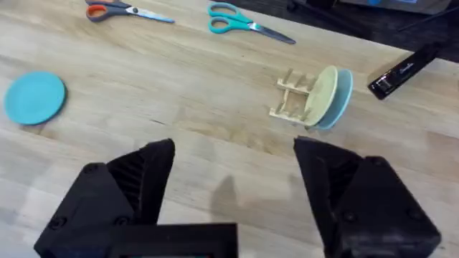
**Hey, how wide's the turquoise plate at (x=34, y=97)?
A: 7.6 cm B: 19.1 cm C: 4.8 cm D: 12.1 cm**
D

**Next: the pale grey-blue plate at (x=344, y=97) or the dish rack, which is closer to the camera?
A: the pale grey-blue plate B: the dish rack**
A

